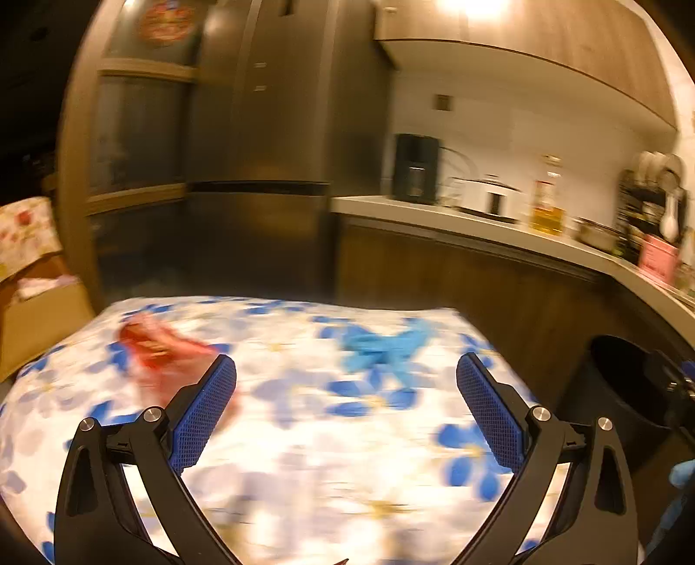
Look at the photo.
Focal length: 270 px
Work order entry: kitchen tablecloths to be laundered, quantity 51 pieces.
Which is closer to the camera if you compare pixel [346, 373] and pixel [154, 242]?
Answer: pixel [346, 373]
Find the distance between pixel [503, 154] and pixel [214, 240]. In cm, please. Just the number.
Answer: 139.2
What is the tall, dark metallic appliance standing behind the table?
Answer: Refrigerator
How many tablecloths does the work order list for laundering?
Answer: 51 pieces
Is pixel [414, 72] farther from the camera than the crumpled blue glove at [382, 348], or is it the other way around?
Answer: pixel [414, 72]
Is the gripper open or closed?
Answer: The gripper is open.
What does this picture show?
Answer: A robot gripper's two fingers reach over a table with a blue-flowered cloth, holding a crumpled red item and a blue glove, in a kitchen with a counter and cabinets behind.
